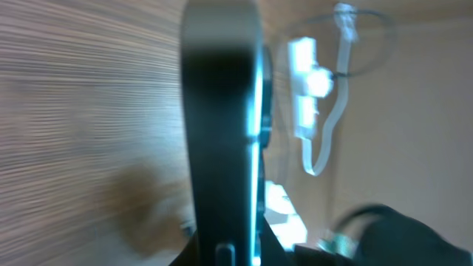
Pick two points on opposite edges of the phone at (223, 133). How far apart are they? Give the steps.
Actual span ≈ 1.5 cm
Edge pixels: (186, 133), (259, 133)
Span in pixels = 259 − 186 = 73 px
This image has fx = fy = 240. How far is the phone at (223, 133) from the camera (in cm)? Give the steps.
Depth = focal length × actual span / span in pixels = 240 × 1.5 / 73 = 4.9 cm
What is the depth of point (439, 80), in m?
0.727
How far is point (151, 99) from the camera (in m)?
0.209
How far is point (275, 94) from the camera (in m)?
0.404
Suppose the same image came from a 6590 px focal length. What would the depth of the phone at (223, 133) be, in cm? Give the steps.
Depth = focal length × actual span / span in pixels = 6590 × 1.5 / 73 = 135.4 cm
